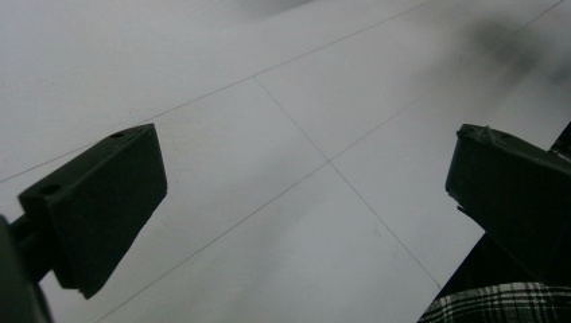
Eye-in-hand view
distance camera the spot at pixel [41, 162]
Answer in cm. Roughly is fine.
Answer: 17
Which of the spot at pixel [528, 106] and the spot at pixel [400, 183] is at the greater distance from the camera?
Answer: spot at pixel [528, 106]
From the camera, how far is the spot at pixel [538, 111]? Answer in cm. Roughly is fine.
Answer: 30
